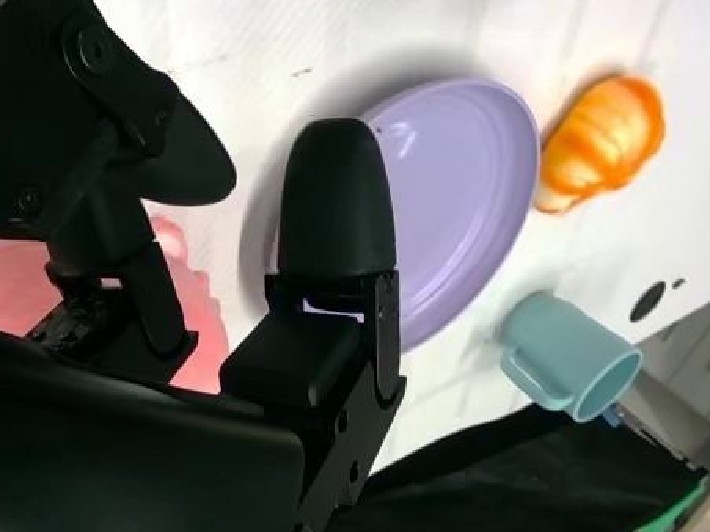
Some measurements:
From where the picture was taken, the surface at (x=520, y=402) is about 0.677 metres away.
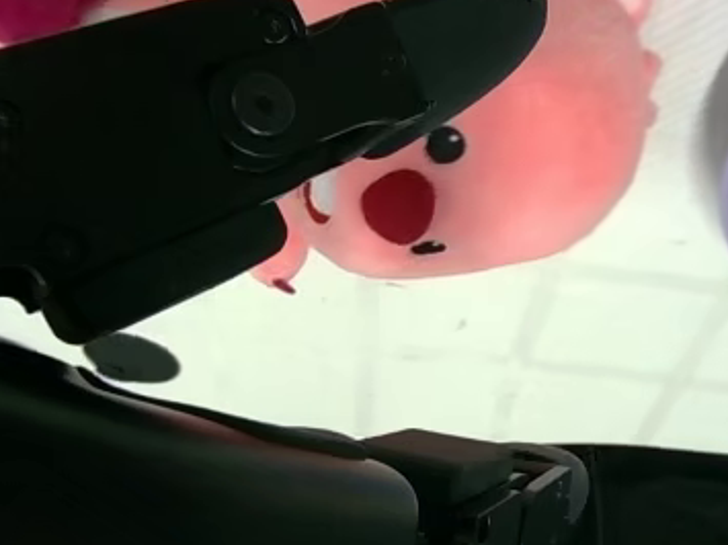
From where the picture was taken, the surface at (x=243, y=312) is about 0.414 metres away.
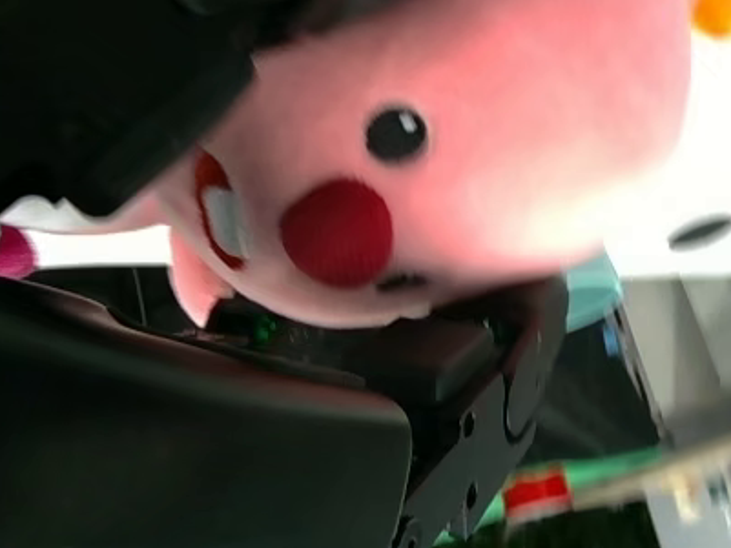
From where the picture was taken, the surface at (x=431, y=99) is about 0.100 metres away.
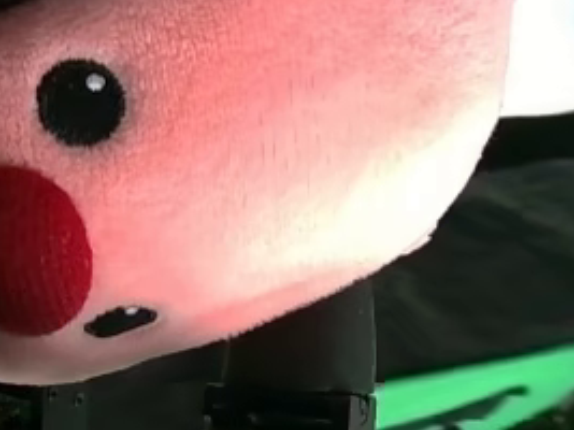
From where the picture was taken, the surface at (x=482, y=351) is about 0.873 metres away.
